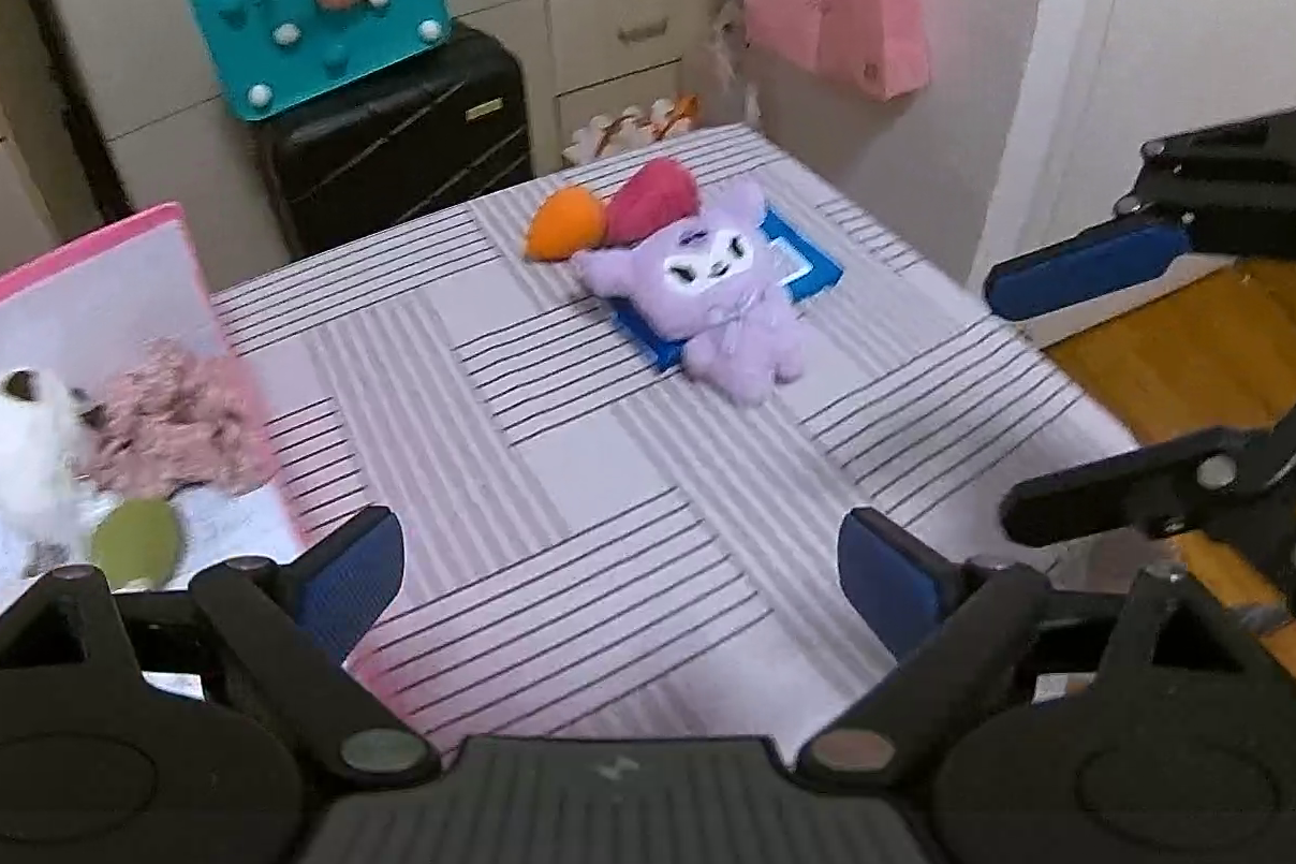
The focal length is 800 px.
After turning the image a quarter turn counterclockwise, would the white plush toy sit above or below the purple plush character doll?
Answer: below
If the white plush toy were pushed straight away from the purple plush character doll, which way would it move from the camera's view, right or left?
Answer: left
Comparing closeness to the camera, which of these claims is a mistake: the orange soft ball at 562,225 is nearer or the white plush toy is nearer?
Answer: the orange soft ball is nearer
